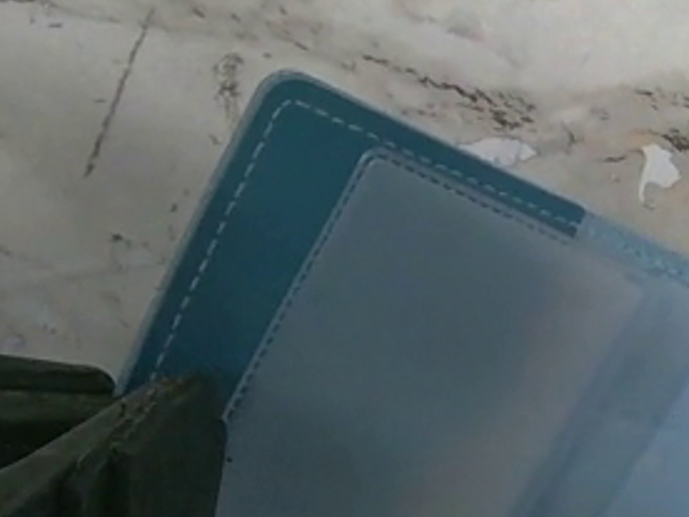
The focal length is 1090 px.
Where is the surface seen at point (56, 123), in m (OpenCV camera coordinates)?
(-0.051, -0.024, 0.204)

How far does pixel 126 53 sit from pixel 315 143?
2.64 inches

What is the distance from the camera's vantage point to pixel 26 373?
145 millimetres

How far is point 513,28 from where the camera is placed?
184 mm

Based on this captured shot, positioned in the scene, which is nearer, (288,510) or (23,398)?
(23,398)

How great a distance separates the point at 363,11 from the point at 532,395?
0.244 feet

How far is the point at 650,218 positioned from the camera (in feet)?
0.600

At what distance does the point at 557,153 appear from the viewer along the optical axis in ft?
0.606

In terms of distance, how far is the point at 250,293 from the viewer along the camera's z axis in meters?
0.152

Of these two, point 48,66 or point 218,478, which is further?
point 48,66

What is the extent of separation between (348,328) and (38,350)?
0.265 ft

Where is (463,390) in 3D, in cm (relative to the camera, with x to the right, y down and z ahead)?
(1.8, 1.9, 15.8)

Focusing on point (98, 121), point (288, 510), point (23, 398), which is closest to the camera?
point (23, 398)

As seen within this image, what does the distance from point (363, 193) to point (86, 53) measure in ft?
0.252

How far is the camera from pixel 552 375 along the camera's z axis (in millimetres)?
157

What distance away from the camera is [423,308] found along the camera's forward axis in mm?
153

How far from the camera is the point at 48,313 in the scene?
0.687ft

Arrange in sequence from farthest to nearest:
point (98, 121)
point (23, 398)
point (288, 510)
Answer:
point (98, 121)
point (288, 510)
point (23, 398)

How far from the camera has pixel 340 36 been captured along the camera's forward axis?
191 mm

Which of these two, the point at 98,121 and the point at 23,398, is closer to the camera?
the point at 23,398

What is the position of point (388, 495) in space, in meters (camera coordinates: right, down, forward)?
(0.007, 0.035, 0.163)

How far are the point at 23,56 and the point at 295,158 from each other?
0.080m

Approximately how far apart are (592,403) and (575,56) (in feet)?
0.199
